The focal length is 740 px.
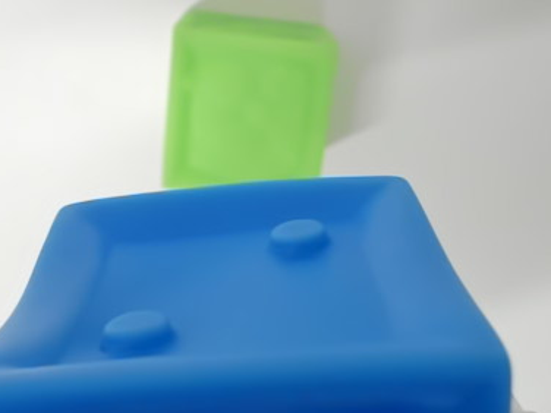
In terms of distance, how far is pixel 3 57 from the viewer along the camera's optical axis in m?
0.283

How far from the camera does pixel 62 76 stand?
0.938 feet

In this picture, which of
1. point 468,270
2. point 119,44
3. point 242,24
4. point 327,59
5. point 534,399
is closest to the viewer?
point 327,59

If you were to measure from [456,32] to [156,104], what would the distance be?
119 mm

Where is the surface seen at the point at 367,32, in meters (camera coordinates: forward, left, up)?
(0.282, -0.035, 0.067)

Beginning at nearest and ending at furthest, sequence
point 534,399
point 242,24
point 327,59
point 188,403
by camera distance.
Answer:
point 188,403 → point 327,59 → point 242,24 → point 534,399

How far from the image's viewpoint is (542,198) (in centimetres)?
30.7

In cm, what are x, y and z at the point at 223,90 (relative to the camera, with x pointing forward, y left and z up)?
(23.8, 1.7, 3.8)

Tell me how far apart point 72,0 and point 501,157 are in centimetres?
17.9

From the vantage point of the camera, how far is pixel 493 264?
31.7cm

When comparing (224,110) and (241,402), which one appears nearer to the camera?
(241,402)

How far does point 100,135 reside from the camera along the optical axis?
0.294 metres

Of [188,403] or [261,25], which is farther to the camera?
[261,25]

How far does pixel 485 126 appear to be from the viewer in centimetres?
29.6

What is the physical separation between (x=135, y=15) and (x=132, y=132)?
0.046 m

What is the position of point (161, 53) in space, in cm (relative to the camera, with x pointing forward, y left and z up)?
(28.4, 4.4, 5.9)

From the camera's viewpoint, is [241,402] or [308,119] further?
[308,119]

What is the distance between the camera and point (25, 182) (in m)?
0.301

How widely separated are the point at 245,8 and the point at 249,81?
0.178 ft

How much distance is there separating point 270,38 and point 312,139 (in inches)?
1.43

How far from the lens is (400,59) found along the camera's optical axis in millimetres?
286

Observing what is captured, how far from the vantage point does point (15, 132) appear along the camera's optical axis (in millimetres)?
293

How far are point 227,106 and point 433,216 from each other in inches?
4.42
